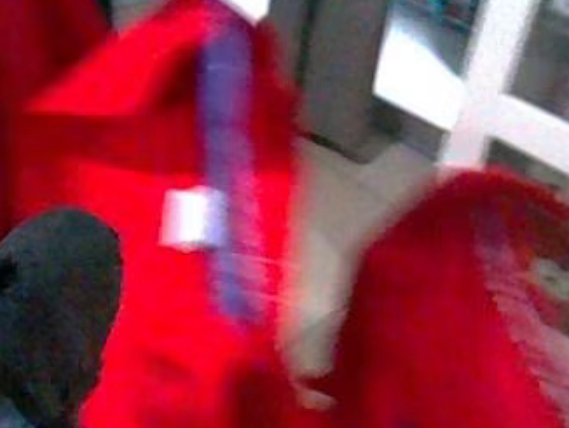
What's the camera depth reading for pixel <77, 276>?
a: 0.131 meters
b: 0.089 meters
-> b: 0.089 meters
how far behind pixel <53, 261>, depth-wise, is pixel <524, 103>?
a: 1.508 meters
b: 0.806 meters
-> b: 0.806 meters
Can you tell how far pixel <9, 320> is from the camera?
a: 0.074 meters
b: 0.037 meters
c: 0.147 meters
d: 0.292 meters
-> a: 0.074 meters
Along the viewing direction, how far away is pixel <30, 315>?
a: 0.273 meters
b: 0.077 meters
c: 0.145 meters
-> b: 0.077 meters
